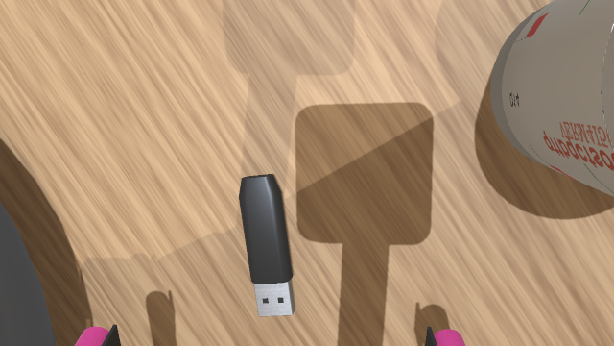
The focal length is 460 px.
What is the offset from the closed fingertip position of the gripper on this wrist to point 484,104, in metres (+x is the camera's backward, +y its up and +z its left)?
(-0.011, 0.067, -0.063)

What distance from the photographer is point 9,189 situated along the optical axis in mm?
173

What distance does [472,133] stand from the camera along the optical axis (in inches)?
5.56

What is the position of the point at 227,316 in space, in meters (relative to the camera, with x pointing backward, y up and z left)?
(-0.165, -0.051, 0.028)

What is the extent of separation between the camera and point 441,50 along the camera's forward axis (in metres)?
0.139

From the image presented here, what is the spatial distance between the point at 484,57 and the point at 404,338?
0.094 metres

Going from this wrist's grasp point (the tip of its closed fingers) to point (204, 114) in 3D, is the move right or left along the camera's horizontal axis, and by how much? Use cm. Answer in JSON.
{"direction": "left", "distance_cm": 2.5}

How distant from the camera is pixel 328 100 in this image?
0.483 ft

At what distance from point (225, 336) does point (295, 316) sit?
0.027 metres

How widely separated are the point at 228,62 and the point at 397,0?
5.6 centimetres

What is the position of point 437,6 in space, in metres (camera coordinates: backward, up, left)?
(-0.137, 0.049, -0.038)

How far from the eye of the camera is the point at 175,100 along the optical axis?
156 mm

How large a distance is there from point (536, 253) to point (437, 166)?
0.040m

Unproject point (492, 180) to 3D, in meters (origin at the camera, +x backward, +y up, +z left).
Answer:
(-0.142, -0.002, -0.057)

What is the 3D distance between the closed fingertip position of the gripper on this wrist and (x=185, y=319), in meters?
0.053

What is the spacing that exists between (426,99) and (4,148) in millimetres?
151

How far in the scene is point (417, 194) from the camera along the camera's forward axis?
147mm

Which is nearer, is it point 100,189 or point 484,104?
point 484,104

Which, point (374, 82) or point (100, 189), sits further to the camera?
point (100, 189)

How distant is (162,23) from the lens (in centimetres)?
15.2

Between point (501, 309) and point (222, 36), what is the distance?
0.125 meters

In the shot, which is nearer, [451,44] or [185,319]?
[451,44]

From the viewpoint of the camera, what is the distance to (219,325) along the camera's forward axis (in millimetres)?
167

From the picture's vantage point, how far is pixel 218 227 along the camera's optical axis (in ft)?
0.527
